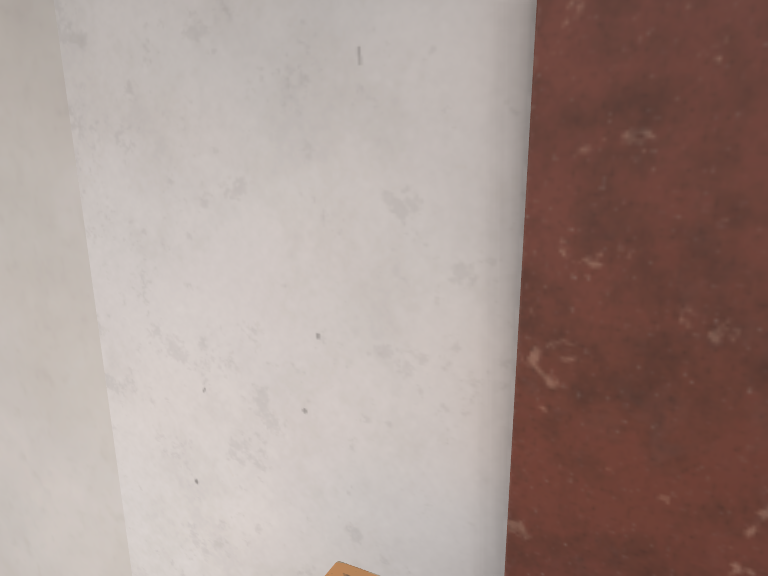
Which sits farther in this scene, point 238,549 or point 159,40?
point 238,549

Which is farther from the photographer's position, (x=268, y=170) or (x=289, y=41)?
(x=268, y=170)

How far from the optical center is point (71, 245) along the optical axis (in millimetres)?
722

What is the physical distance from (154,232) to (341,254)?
225mm

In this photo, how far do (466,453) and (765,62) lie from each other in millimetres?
364

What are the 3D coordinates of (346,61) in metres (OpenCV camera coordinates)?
(-0.030, -0.183, 0.511)

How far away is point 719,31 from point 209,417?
1.899 feet

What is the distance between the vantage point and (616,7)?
0.38m

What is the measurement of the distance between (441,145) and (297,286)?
0.19 metres

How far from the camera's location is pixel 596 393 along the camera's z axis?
45.0cm

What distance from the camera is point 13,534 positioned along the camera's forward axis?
94.6 cm

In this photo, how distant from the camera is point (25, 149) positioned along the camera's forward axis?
71.7cm

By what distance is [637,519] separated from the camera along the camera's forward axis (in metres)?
0.46

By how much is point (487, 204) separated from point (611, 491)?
0.23 metres

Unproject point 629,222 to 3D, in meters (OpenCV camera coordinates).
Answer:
(0.160, -0.043, 0.411)

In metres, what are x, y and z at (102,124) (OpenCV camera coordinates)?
(-0.290, -0.168, 0.652)

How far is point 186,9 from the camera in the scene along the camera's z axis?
0.57 metres

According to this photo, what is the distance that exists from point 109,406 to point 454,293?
48.0 cm

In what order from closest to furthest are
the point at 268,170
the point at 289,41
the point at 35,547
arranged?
the point at 289,41
the point at 268,170
the point at 35,547

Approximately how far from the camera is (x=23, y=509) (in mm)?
915

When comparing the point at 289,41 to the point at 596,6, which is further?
the point at 289,41

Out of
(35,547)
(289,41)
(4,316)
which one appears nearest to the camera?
(289,41)

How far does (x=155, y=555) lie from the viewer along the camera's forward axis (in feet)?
2.61
